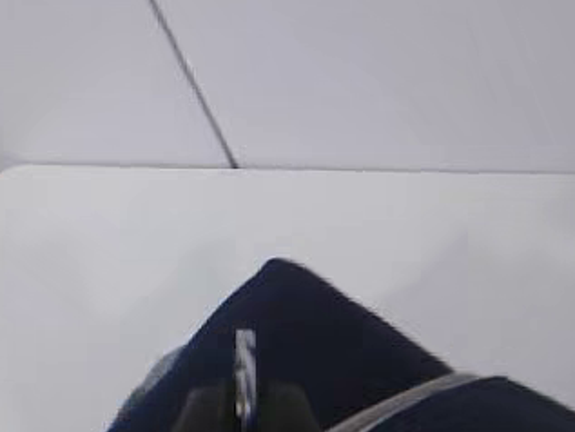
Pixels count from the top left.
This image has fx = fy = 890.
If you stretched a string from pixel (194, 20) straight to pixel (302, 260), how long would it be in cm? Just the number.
16.5
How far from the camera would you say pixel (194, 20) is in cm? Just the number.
56.6
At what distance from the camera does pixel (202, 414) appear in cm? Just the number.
10.5
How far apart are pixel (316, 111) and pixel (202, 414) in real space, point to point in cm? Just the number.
48.5
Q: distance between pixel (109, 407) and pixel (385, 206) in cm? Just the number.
20.9
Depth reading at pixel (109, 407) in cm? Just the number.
52.2
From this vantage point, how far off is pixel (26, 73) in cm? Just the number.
68.0
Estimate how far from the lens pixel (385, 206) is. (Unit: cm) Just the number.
56.1
